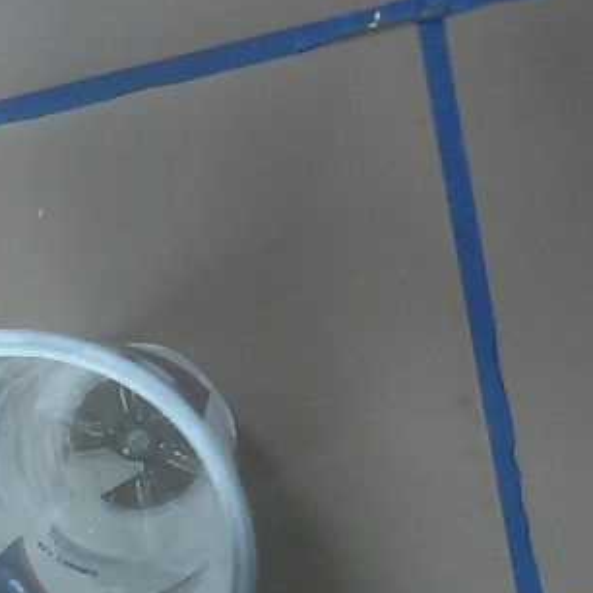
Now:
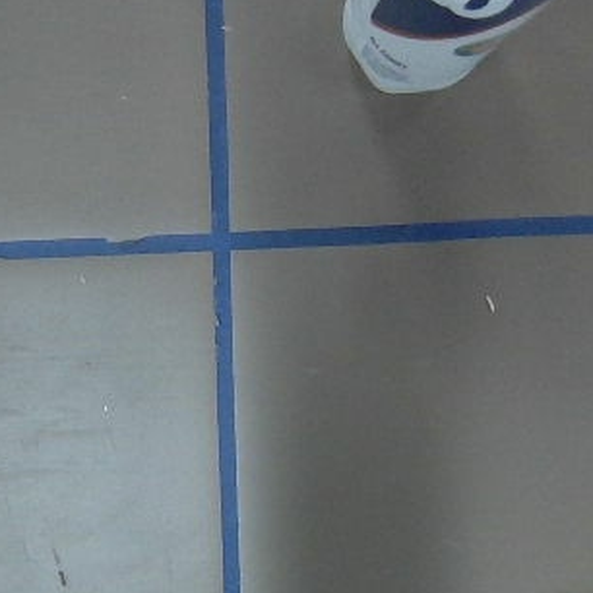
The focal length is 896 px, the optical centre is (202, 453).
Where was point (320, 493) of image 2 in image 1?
out of view
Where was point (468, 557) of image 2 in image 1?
out of view
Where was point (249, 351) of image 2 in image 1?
out of view
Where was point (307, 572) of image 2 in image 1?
out of view
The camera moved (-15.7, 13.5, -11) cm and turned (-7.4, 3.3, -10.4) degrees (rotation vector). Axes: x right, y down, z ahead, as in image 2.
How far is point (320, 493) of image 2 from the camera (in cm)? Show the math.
Match in image 1: out of view, so can't triangulate
Depth ≈ 51.7 cm
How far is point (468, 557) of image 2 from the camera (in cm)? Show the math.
Match in image 1: out of view, so can't triangulate
Depth ≈ 52.1 cm
